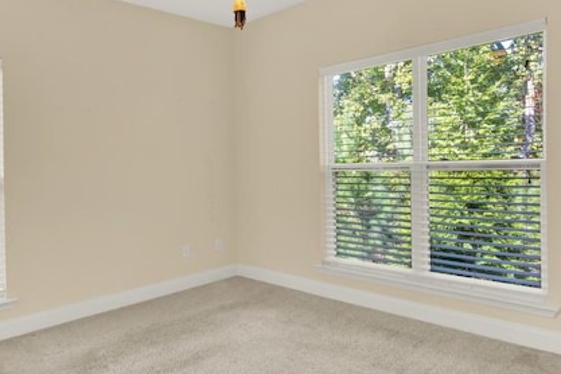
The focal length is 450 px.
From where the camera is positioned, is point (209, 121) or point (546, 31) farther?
point (209, 121)

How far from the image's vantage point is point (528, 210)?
2.97 metres

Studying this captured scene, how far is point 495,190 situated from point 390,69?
1.24 metres

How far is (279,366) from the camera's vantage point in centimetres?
282

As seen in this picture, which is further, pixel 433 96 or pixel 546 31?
pixel 433 96

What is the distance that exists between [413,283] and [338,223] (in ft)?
2.81

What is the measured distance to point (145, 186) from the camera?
417 cm

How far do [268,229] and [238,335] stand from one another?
1.48 meters

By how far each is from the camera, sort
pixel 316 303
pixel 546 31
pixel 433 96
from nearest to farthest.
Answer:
pixel 546 31
pixel 433 96
pixel 316 303

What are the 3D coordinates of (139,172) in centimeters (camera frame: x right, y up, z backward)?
(-129, 13, -412)

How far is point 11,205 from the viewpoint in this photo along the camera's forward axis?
3336 millimetres

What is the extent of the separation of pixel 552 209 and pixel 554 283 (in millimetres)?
458

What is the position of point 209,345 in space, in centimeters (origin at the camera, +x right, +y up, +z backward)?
(-49, -107, -316)

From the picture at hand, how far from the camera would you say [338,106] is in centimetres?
403

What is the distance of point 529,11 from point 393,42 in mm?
976

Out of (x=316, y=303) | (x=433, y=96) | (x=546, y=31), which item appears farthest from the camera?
(x=316, y=303)

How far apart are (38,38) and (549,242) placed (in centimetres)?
390

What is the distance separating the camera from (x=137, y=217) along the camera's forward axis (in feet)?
13.5

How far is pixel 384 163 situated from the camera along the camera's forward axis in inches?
146

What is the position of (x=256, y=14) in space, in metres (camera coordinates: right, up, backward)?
(-0.24, 1.73, -4.39)

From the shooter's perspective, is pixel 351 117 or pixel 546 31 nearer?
pixel 546 31

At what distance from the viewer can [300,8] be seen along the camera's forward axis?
4.15 metres

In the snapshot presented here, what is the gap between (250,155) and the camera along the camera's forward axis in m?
4.74
